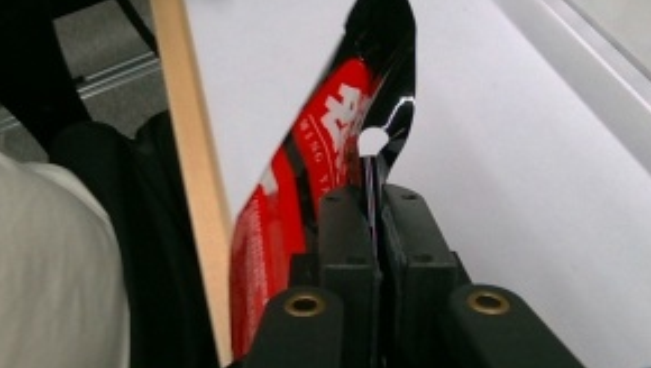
The depth of the surface at (x=66, y=263) is 0.282 m.
Between the surface at (x=97, y=46) and the surface at (x=225, y=144), the more distant from the lens is the surface at (x=97, y=46).
From where the picture was taken, the surface at (x=429, y=364) is about 0.079 m away.
The direct distance between the surface at (x=429, y=364) and the surface at (x=97, y=46) works out to 1.632 m.
Out of the surface at (x=441, y=106) and the surface at (x=99, y=106), the one further from the camera is the surface at (x=99, y=106).
The camera is separated from the surface at (x=503, y=326) by 0.064 m.
The vector from the surface at (x=503, y=326) to the surface at (x=225, y=144) has a length of 0.229 m.
The distance separating the surface at (x=99, y=106) and the surface at (x=441, y=106) is roughly 1.289 m.
